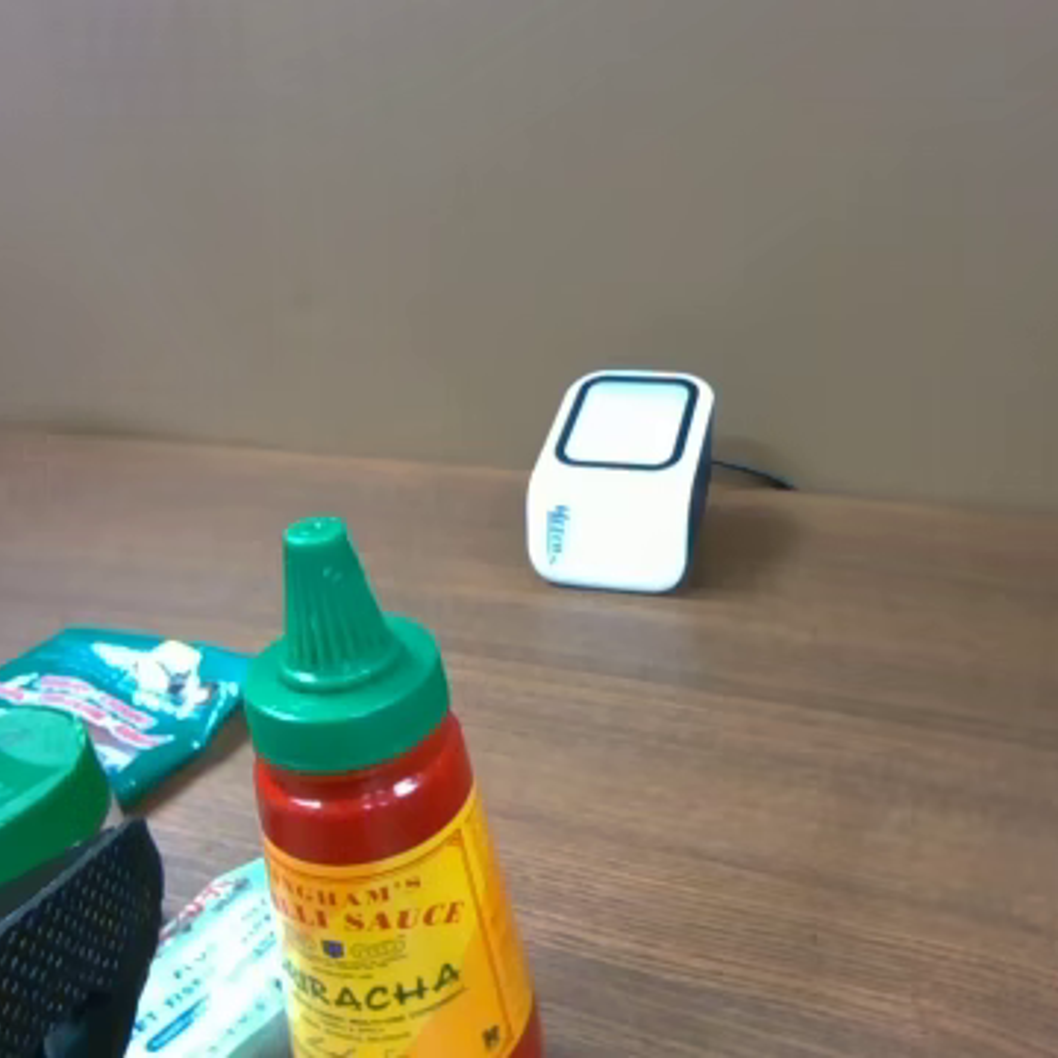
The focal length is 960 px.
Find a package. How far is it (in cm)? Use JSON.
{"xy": [213, 983], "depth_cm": 26.1}
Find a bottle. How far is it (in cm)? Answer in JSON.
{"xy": [404, 944], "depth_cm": 19.7}
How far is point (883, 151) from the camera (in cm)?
54.0
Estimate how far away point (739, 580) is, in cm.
53.5
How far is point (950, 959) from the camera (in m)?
0.302
